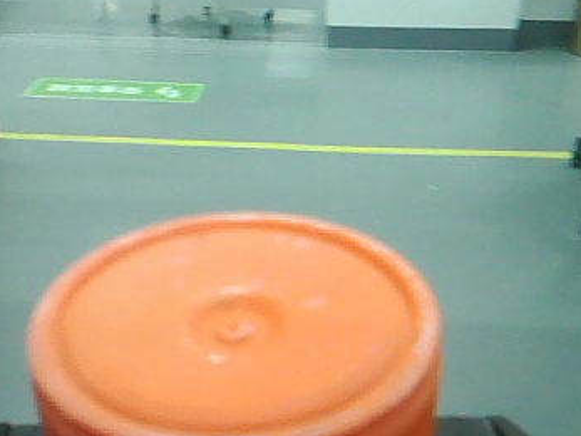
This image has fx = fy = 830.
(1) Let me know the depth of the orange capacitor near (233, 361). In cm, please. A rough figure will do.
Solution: 8 centimeters.
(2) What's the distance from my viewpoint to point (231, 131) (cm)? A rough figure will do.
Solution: 327 centimeters.
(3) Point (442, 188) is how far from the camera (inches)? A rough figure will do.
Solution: 112 inches.
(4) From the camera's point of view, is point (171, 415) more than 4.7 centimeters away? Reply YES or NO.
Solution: YES.
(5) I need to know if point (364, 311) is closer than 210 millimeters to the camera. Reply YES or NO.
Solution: YES.
